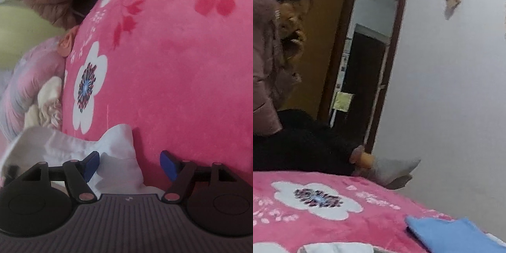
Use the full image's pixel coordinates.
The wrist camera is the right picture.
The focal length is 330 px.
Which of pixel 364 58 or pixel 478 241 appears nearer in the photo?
pixel 478 241

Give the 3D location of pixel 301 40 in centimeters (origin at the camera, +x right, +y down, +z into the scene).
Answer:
(-24.9, -30.2, 108.9)

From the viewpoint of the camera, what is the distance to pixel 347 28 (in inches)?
111.78

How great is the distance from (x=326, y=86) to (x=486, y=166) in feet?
5.543

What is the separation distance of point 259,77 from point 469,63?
1.266 m

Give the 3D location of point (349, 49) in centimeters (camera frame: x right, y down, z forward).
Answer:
(-24.7, -71.2, 300.0)

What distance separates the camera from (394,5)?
8.442 ft

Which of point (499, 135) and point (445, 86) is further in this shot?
point (445, 86)

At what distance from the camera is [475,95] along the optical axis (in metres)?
1.737

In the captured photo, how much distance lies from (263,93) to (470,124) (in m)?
1.179

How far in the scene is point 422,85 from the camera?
6.618 feet

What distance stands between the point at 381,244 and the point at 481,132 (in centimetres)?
120.6

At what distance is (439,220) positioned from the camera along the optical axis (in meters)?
0.784

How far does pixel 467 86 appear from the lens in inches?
70.09

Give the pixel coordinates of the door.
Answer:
(321, 31)

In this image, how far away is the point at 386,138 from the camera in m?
2.172

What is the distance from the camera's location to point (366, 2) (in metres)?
2.800

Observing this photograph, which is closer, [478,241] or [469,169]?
[478,241]
